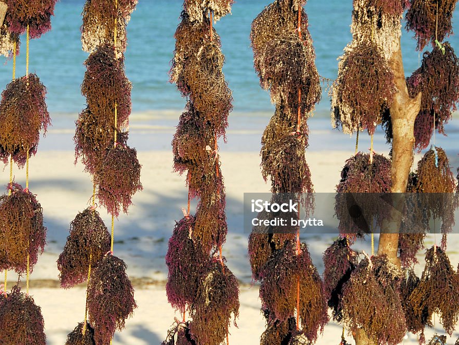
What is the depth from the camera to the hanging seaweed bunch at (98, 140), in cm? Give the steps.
Edges: (97, 117), (91, 175)
Physical size across the view ≈ 29.8 cm
Size in pixels = √((97 − 91)² + (175 − 117)²) = 58 px
Focal length ≈ 820 px
Distance from the camera = focal length × physical size / size in pixels = 820 × 29.8 / 58 = 421.3 cm
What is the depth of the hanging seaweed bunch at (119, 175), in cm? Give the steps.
Edges: (119, 143), (123, 212)
Physical size across the view ≈ 34.5 cm
Size in pixels = √((123 − 119)² + (212 − 143)²) = 69 px
Distance from the camera = focal length × physical size / size in pixels = 820 × 34.5 / 69 = 410.0 cm
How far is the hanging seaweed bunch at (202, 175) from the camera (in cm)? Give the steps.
Edges: (207, 145), (207, 194)
Physical size across the view ≈ 25.2 cm
Size in pixels = 194 − 145 = 49 px
Distance from the camera = focal length × physical size / size in pixels = 820 × 25.2 / 49 = 421.7 cm
